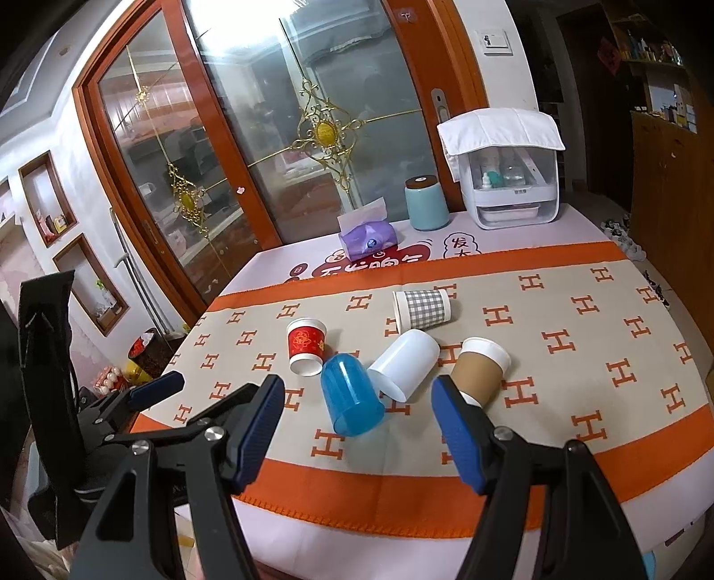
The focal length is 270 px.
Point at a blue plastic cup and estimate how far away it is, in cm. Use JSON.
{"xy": [355, 409], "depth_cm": 30.9}
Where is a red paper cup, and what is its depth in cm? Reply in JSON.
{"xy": [306, 333], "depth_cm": 44.4}
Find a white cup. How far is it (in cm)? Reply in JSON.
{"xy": [410, 357], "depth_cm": 35.4}
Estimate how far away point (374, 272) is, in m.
0.636
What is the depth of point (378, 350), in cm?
45.0
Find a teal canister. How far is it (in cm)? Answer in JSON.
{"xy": [427, 208], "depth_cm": 67.7}
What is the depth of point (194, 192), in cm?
94.5
